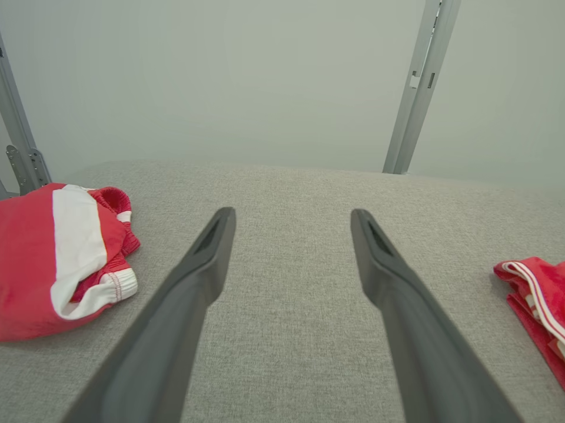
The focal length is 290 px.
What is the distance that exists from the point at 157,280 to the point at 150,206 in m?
0.124

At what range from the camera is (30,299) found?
181 mm

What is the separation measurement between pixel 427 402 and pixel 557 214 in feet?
1.610

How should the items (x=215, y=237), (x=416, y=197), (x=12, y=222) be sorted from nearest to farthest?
(x=215, y=237)
(x=12, y=222)
(x=416, y=197)

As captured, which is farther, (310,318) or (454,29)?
(454,29)

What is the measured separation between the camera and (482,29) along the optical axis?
0.607 m

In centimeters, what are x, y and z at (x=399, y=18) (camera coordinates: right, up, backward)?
(25.1, 41.5, -59.6)

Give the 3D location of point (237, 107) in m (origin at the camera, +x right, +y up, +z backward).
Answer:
(-0.111, 0.259, -0.705)

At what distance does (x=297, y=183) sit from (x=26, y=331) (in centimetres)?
31.8

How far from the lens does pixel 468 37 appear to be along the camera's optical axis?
61.7 centimetres

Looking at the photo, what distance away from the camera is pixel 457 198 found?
0.404m

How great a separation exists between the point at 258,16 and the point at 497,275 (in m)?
0.635

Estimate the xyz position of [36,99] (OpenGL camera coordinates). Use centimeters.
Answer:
(-63.1, 28.7, -69.7)

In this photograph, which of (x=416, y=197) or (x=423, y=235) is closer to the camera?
(x=423, y=235)

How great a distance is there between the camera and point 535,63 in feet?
2.095

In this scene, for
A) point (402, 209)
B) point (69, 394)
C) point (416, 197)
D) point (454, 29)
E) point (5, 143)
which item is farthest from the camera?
point (5, 143)

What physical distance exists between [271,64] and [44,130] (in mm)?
636

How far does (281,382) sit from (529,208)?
1.397 ft

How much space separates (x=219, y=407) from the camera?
0.571 feet

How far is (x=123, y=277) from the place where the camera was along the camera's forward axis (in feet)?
0.711

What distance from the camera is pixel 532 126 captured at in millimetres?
717

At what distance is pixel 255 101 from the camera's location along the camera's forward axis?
698mm

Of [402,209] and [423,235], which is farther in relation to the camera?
[402,209]
